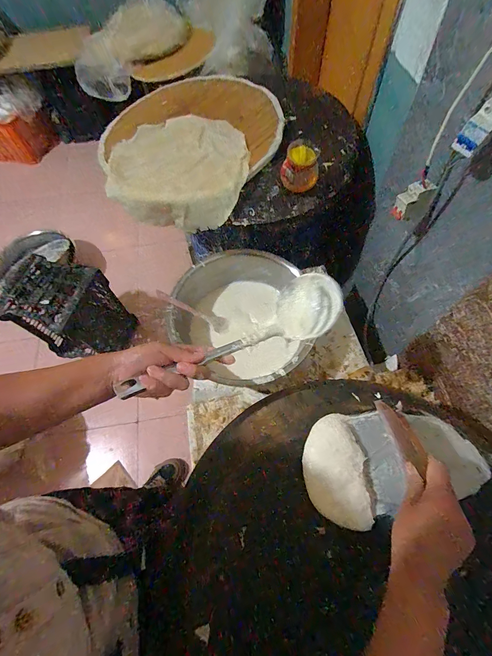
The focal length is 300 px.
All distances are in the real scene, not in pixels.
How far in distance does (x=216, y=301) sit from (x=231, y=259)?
0.13 m

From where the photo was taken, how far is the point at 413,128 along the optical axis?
2.337ft

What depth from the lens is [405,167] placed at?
0.74 meters

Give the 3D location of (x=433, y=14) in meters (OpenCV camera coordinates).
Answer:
(0.386, -0.646, 0.623)

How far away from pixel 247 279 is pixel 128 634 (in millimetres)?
772

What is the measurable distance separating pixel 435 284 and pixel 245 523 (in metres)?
0.67

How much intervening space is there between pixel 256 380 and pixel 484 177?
1.922 feet

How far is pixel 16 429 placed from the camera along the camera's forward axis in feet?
1.21

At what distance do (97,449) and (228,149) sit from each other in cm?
124.2

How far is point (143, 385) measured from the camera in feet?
1.29

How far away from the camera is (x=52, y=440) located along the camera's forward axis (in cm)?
123.7

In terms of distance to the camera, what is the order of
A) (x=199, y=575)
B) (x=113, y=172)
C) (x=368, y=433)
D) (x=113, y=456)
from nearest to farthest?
(x=199, y=575) < (x=368, y=433) < (x=113, y=172) < (x=113, y=456)

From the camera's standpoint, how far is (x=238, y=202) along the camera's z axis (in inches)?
32.23

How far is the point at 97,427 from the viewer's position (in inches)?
51.02

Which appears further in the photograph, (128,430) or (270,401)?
(128,430)

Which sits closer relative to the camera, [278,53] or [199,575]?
[199,575]

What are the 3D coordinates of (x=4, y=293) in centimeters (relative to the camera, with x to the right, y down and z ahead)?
(-90.5, -12.9, 113.6)

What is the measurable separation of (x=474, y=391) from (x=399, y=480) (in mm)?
334

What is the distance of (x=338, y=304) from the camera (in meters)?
0.47

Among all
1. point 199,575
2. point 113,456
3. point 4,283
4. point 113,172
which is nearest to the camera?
point 199,575

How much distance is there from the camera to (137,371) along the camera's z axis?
405mm

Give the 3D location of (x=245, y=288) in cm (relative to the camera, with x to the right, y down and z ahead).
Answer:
(-0.1, -11.9, 91.4)

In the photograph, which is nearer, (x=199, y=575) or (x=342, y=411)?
(x=199, y=575)
